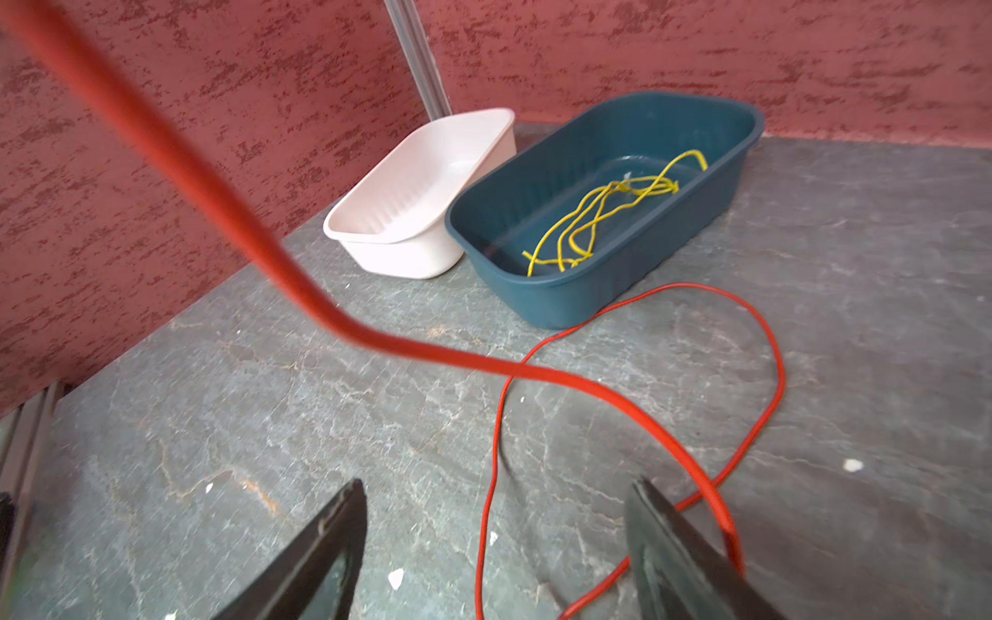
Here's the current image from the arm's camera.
How far to go forward till I'm level with the blue tray near (x=563, y=306)? In cm, please. Tell me briefly.
=> Roughly 15.0 centimeters.
Tell me if the blue tray near (x=563, y=306) is further right than the fingers. Answer yes or no.
=> yes
